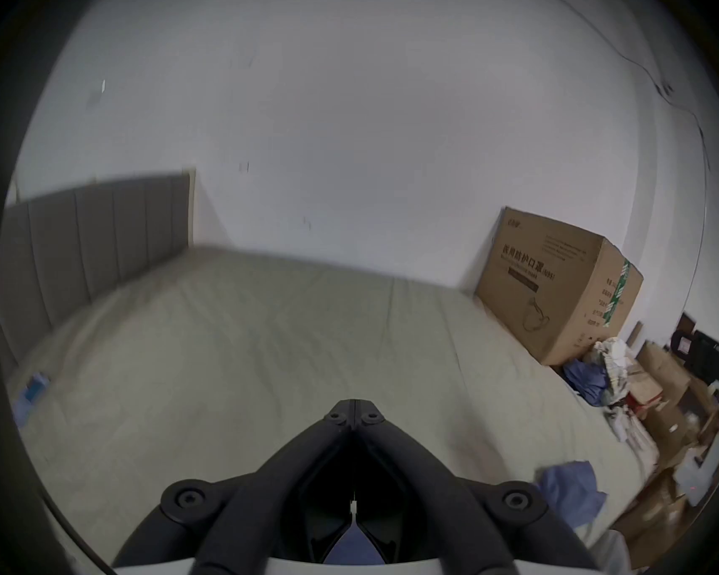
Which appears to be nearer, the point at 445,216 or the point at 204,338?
the point at 204,338

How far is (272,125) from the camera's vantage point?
0.845 m

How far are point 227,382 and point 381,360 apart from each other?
1.097ft

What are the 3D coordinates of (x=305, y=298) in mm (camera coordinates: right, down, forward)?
(-168, 33, 725)

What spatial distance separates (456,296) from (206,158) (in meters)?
1.369

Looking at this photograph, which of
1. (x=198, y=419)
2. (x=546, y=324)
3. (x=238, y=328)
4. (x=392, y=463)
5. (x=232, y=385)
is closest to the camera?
(x=392, y=463)

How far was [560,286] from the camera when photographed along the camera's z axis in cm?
65.5

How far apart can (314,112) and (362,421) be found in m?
1.123

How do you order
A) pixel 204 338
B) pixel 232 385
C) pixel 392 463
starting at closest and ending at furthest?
pixel 392 463, pixel 232 385, pixel 204 338

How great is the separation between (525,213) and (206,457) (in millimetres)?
1300

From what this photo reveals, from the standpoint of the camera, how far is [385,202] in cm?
102.2

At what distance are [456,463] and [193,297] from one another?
746 mm

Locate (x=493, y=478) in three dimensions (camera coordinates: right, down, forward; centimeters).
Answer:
(23.7, 32.7, 27.8)

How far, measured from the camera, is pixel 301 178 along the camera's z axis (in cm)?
95.6

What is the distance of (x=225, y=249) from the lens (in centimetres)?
99.7

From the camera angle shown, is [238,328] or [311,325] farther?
[311,325]

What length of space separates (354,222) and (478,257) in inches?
26.08

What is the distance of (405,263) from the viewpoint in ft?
3.754

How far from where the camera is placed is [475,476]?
0.929 ft

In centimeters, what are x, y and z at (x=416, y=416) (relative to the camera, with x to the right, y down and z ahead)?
(10.8, 24.1, 39.7)

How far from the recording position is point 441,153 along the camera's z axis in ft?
3.066

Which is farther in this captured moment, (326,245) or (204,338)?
(326,245)

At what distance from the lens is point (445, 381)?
1.651ft
